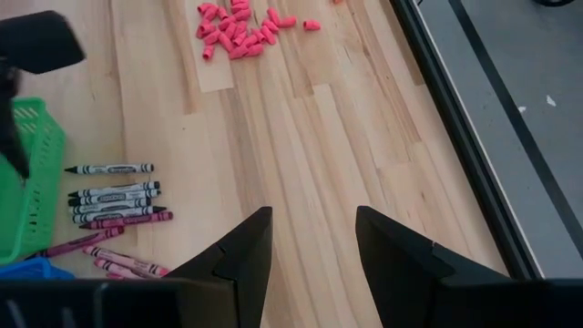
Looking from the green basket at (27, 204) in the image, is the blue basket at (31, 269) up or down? down
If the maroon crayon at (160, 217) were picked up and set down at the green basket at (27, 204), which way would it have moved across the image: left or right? left
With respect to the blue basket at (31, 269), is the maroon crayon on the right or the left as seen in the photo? right
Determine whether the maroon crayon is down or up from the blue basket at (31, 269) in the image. up
